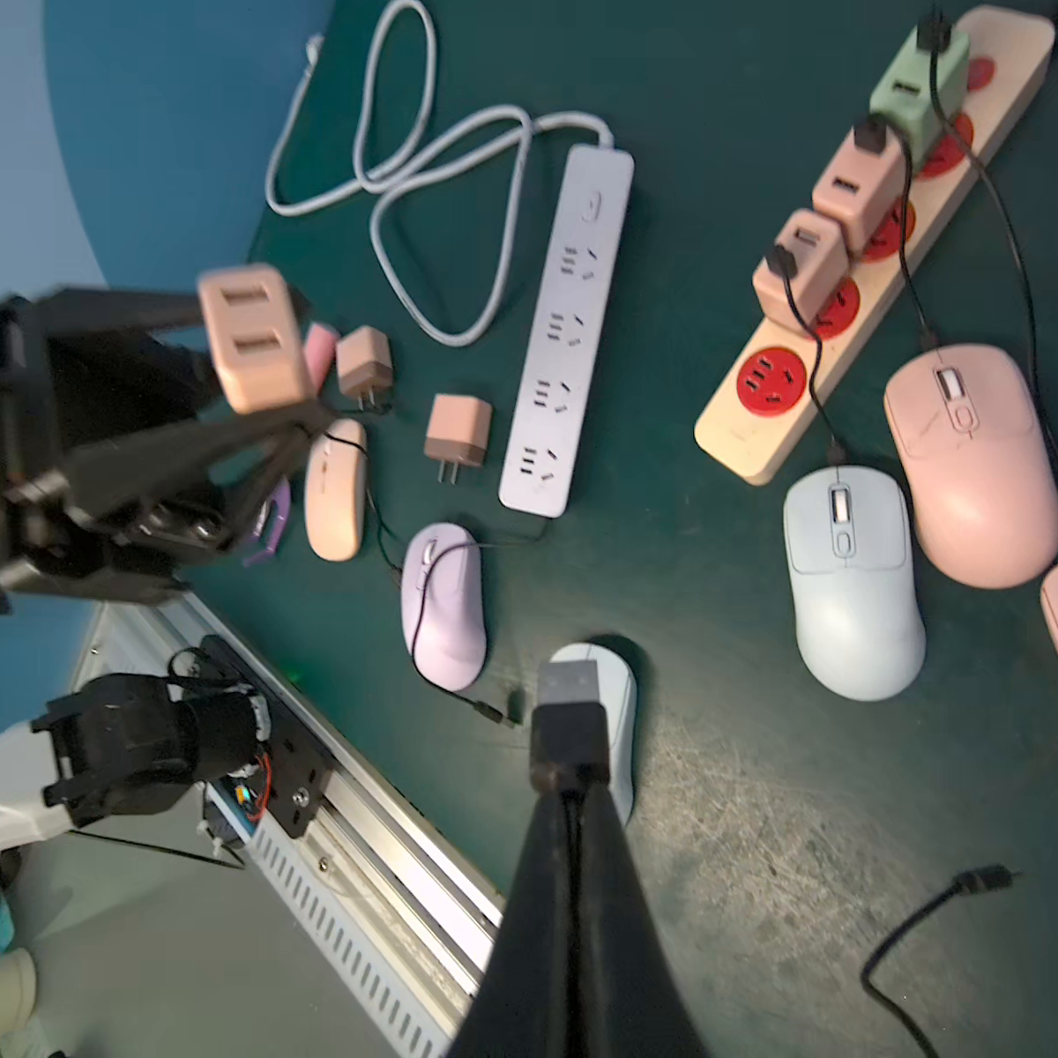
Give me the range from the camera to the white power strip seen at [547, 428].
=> Roughly 38.9 centimeters
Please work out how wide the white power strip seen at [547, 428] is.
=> Roughly 4.5 centimeters
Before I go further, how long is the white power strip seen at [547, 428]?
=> Roughly 23.2 centimeters
